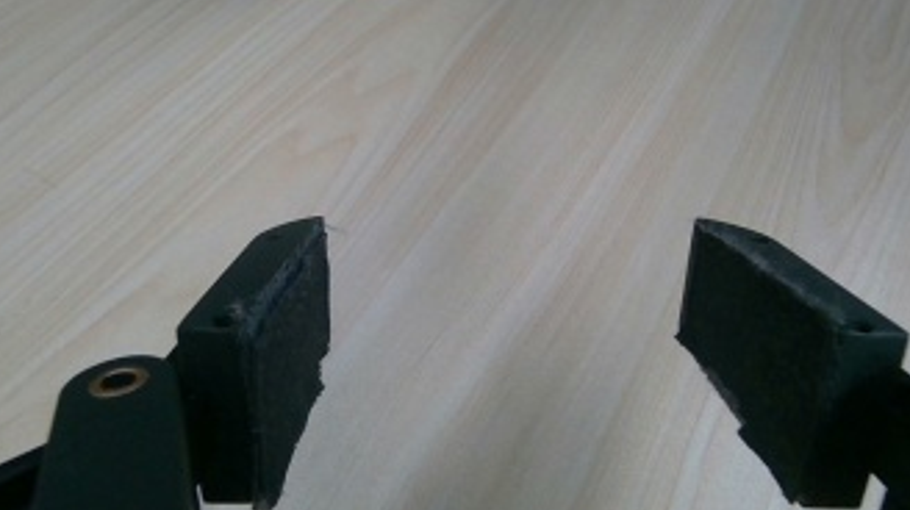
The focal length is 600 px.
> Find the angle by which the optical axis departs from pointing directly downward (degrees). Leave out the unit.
30
